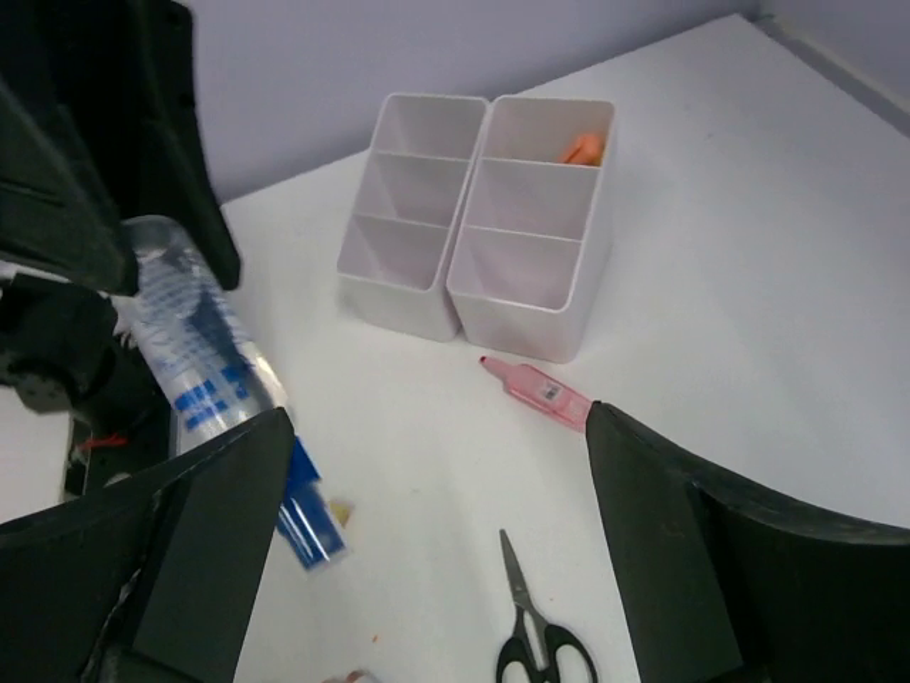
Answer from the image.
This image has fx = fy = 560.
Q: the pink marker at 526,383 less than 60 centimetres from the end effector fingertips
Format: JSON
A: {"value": true}
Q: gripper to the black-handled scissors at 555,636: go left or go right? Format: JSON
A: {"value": "right"}
